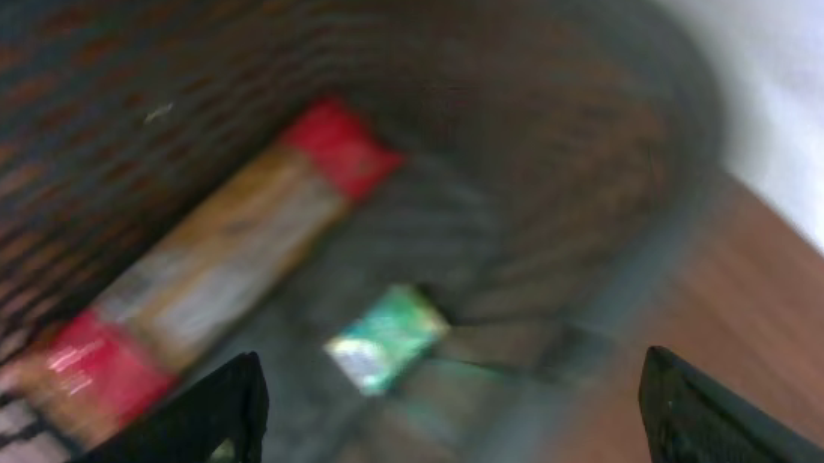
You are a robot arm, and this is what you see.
how to center the jaws on the basket at (166, 38)? left or right, up or down, how much
In meters, please. A rough figure will do. 0.17 m left and 0.03 m up
Depth reading at the basket at (166, 38) (meters)? A rough figure will do. 0.28 m
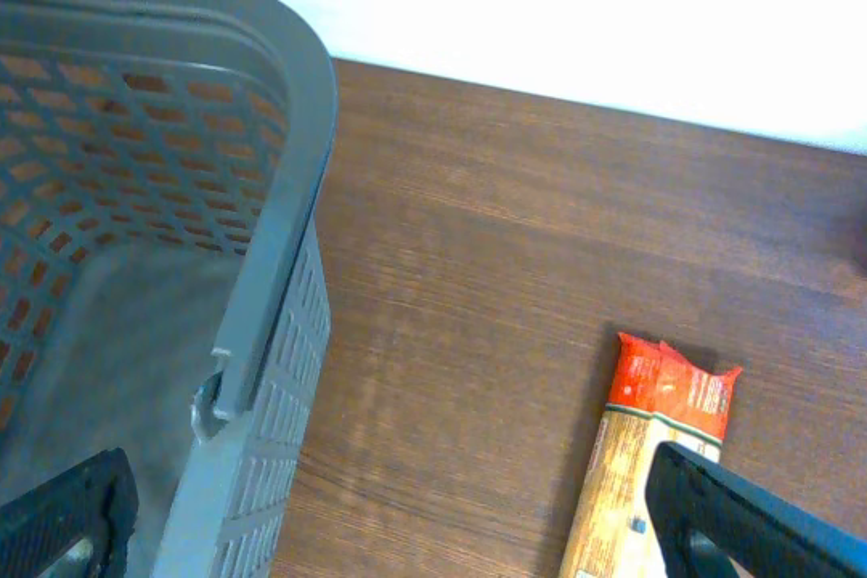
how to center the jaws on the grey basket at (106, 129)? left or right, up or down, how much
In meters, please. A rough figure will do. 0.18 m left and 0.02 m up
Depth reading at the grey basket at (106, 129) (meters)? A rough figure will do. 0.32 m
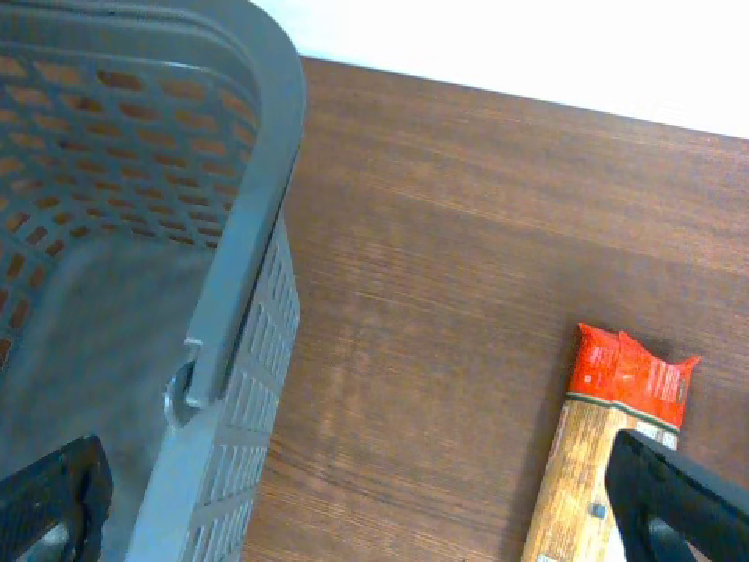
how to center the jaws on the grey basket at (81, 125)? left or right, up or down, how much
In meters, please. A rough figure will do. 0.18 m left and 0.02 m up
Depth reading at the grey basket at (81, 125) (meters)? A rough figure will do. 0.32 m
